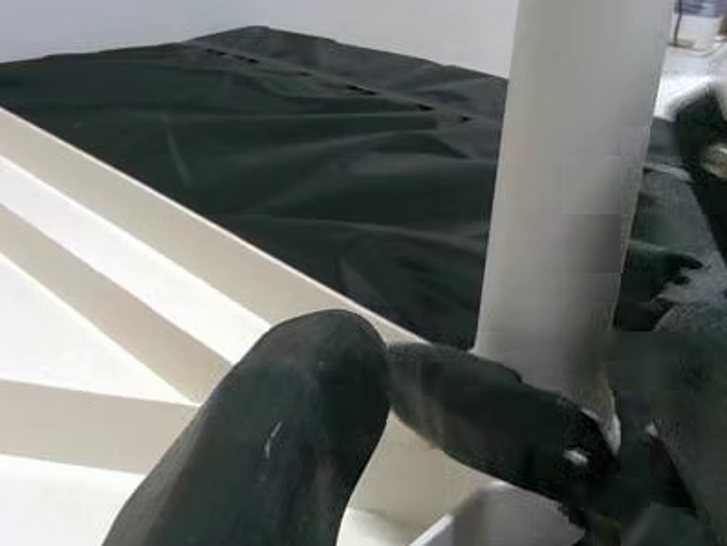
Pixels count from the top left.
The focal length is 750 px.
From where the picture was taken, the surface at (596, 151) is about 7 inches away.
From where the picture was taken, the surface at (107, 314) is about 12 inches away.
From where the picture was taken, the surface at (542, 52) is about 7 inches away.
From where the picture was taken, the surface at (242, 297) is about 13 inches away.
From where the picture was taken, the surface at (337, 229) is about 18 inches away.
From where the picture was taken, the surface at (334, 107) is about 28 inches away.
